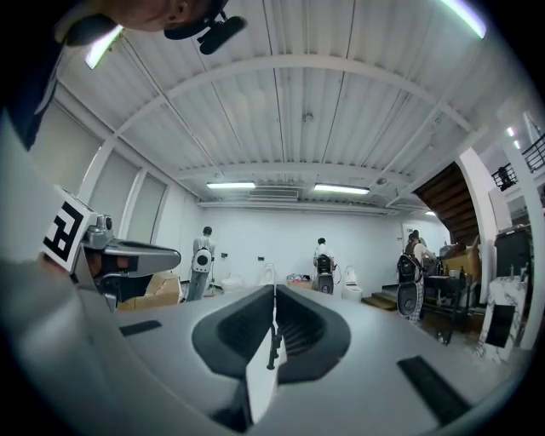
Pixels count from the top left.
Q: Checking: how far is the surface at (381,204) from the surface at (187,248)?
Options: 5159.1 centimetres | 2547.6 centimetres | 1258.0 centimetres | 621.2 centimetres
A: 621.2 centimetres
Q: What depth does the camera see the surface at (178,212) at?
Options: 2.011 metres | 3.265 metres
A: 3.265 metres
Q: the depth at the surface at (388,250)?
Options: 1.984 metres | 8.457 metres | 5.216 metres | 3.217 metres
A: 3.217 metres
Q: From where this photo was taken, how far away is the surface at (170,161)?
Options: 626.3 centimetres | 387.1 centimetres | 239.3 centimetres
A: 239.3 centimetres
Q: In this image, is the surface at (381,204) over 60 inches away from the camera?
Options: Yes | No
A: Yes
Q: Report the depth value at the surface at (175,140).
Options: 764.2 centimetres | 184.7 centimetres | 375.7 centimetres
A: 184.7 centimetres
